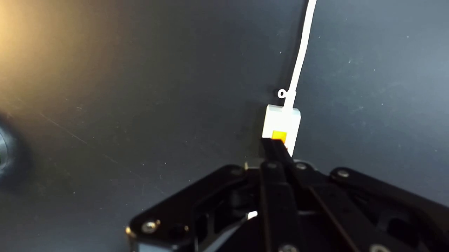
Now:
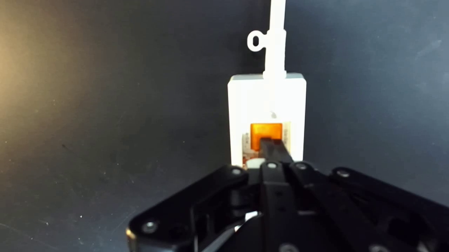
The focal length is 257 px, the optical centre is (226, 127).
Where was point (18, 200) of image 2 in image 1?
[130, 149]
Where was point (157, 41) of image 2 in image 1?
[233, 81]
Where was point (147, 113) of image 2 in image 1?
[218, 114]
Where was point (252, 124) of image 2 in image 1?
[273, 131]
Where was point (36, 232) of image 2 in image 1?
[135, 168]
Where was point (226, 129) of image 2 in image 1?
[258, 129]
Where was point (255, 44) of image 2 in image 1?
[281, 95]
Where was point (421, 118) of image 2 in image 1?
[352, 139]
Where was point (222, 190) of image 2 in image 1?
on the gripper
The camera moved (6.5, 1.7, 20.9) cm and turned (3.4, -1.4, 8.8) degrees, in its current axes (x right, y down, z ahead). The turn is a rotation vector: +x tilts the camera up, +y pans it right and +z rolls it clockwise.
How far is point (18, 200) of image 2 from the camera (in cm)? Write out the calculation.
Match in image 1: (130, 149)
Lens distortion: small
With the camera's turn undone = (130, 149) rotated by (-3.4, 1.4, -8.8) degrees = (142, 178)
Parallax in x = 142 - 18 = 124 px
Pixels from centre = 142 - 226 = -84 px
Depth = (focal length · move right - pixels from centre · move ahead) / parallax = (257 · 6.5 - (-84) · 20.9) / 124 = (1670.5 - (-1755.6)) / 124 = 3426.1 / 124 = 27.6 cm
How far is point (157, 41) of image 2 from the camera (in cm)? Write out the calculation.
Match in image 1: (233, 81)
Lens distortion: small
With the camera's turn undone = (233, 81) rotated by (-3.4, 1.4, -8.8) degrees = (233, 96)
Parallax in x = 233 - 157 = 76 px
Pixels from centre = 233 - 226 = 7 px
Depth = (focal length · move right - pixels from centre · move ahead) / parallax = (257 · 6.5 - 7 · 20.9) / 76 = (1670.5 - 146.3) / 76 = 1524.2 / 76 = 20.1 cm
